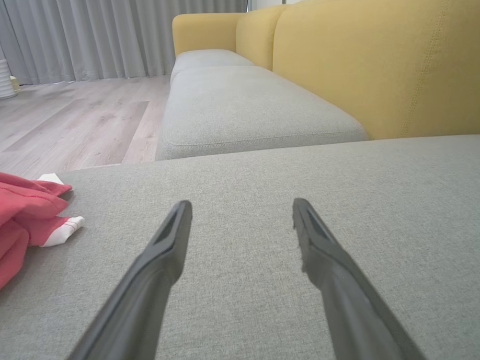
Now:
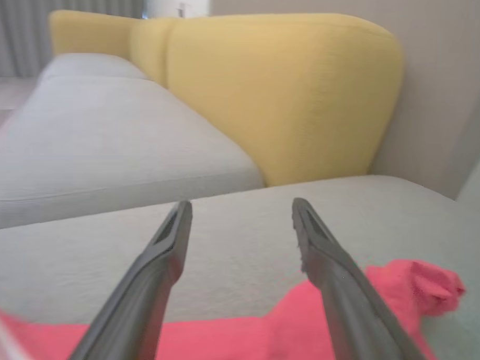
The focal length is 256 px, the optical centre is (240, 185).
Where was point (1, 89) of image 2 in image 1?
[137, 86]
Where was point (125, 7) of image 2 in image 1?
[231, 4]
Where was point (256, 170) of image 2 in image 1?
[363, 130]
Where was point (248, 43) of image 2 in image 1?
[357, 15]
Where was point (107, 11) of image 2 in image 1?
[216, 10]
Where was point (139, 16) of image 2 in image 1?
[243, 10]
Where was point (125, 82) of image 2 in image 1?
[239, 68]
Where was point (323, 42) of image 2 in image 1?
[437, 2]
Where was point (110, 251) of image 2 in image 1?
[265, 162]
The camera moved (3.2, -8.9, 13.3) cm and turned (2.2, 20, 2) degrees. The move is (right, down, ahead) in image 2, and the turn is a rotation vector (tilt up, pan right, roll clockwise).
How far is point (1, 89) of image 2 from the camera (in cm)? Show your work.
In image 1: (137, 86)
Lens distortion: too large to triangulate
Depth ≈ 217.7 cm
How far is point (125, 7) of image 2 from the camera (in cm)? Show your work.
In image 1: (231, 4)
Lens distortion: too large to triangulate
Depth ≈ 290.1 cm
